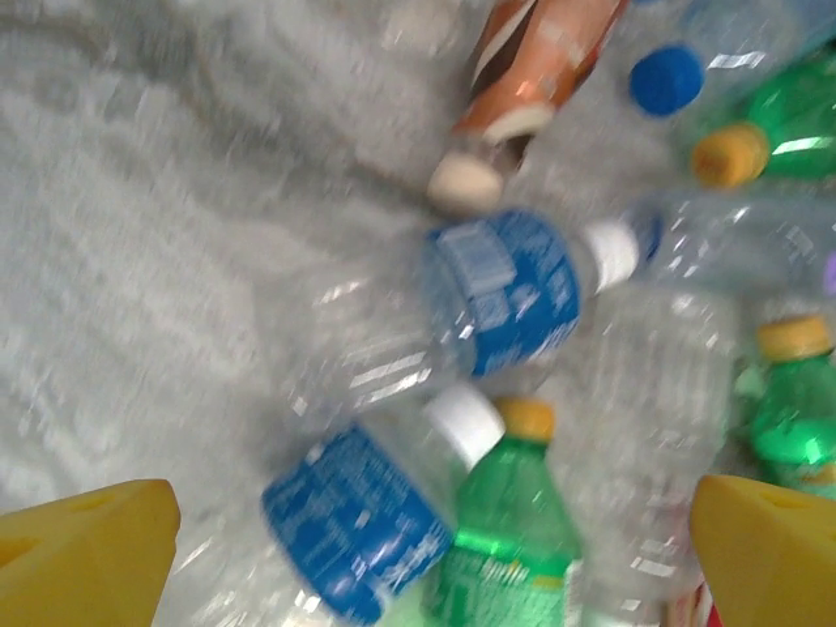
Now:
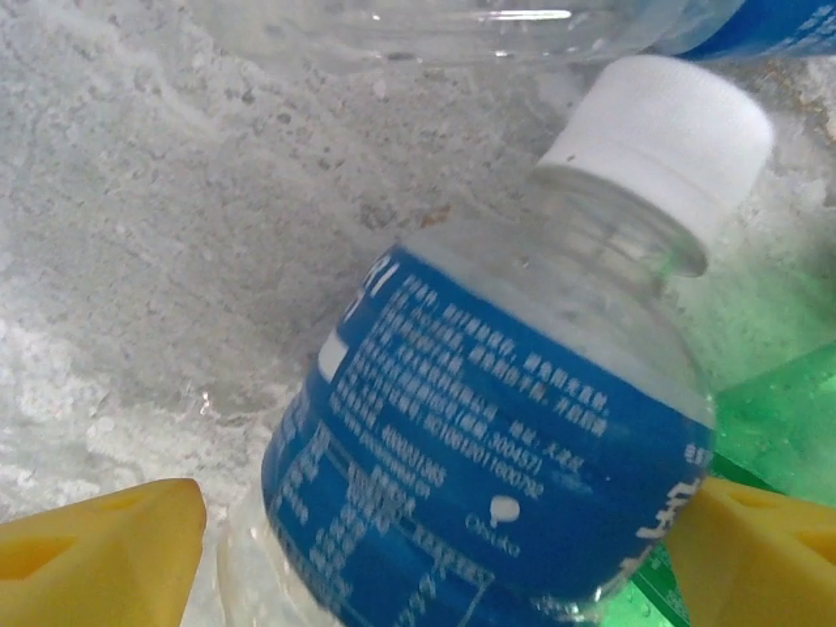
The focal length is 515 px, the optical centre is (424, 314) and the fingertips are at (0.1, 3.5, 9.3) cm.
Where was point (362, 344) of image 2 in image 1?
[329, 454]
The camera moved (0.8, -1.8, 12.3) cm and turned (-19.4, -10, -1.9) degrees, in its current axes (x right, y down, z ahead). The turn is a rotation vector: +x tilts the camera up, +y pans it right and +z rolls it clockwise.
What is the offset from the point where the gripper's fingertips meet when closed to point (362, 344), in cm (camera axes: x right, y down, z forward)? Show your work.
Same point in image 1: (329, 454)
Lens distortion: too large to triangulate
Depth by eye ≈ 7.5 cm
Right of the camera = (x - centre x) · depth / focal length = (362 - 424) · 7.5 / 515 = -0.9 cm
Down from the camera = (y - centre y) · depth / focal length = (344 - 314) · 7.5 / 515 = 0.4 cm
Offset = (right, down, depth) - fingertips = (-0.9, 0.4, 7.5) - (0.1, 3.5, 9.3) = (-1.0, -3.1, -1.8) cm
Between the fingers? no
